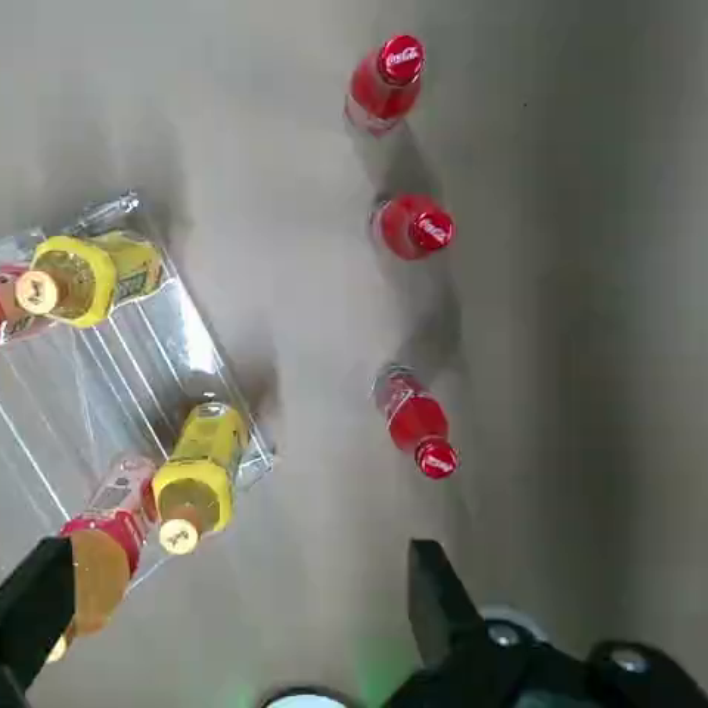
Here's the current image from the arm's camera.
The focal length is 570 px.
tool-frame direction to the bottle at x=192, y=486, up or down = Down.
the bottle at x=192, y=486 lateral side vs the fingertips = Left.
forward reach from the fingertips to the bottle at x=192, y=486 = 10.9 in.
